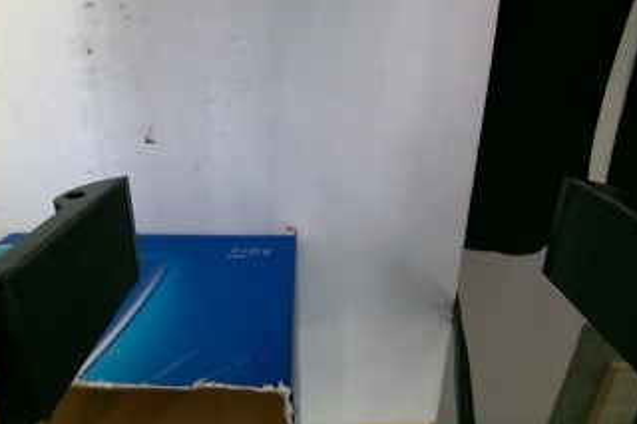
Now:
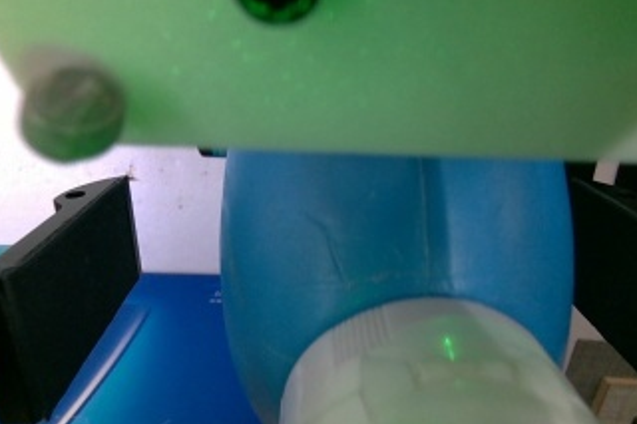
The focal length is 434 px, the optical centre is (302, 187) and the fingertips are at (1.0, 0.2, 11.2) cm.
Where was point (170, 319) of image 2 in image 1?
[192, 271]
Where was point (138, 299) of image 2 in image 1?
[158, 256]
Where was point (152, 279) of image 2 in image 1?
[171, 240]
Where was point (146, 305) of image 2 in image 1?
[166, 260]
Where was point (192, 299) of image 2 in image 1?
[211, 255]
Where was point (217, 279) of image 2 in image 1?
[234, 238]
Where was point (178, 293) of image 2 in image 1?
[197, 250]
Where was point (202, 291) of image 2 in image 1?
[220, 249]
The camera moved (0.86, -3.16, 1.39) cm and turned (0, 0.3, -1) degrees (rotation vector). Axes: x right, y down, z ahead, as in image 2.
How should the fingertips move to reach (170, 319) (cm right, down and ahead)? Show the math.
In image 1: (192, 271)
Lens distortion: small
With the camera's turn undone = (192, 271) rotated by (0, -0.3, 1) degrees = (188, 269)
Shift in y = 269 - 319 = -50 px
Pixels from centre = 269 - 187 = 82 px
Depth = (focal length * move down - pixels from centre * move ahead) / shift = (434 * (-3.16) - 82 * 1.39) / (-50) = (-1371.44 - 113.98) / (-50) = -1485.42 / (-50) = 29.7 cm
Right of the camera = (x - centre x) * depth / focal length = (170 - 302) * 29.7 / 434 = -9.0 cm
Down from the camera = (y - centre y) * depth / focal length = (319 - 187) * 29.7 / 434 = 9.0 cm
From the fingertips = (right, down, depth) - fingertips = (-9.0, 9.0, 29.7) - (1.0, 0.2, 11.2) = (-10.0, 8.8, 18.5) cm
Is that point where the fingertips would close? no
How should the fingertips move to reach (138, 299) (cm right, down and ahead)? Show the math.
In image 1: (158, 256)
Lens distortion: small
With the camera's turn undone = (158, 256) rotated by (0, -0.3, 1) degrees = (154, 254)
Shift in y = 254 - 299 = -45 px
Pixels from centre = 254 - 187 = 67 px
Depth = (focal length * move down - pixels from centre * move ahead) / shift = (434 * (-3.16) - 67 * 1.39) / (-45) = (-1371.44 - 93.13) / (-45) = -1464.57 / (-45) = 32.5 cm
Right of the camera: about -12.4 cm
Down from the camera: about 8.4 cm
From the fingertips = (right, down, depth) - fingertips = (-12.4, 8.4, 32.5) - (1.0, 0.2, 11.2) = (-13.4, 8.2, 21.3) cm
Is that point where the fingertips would close? no
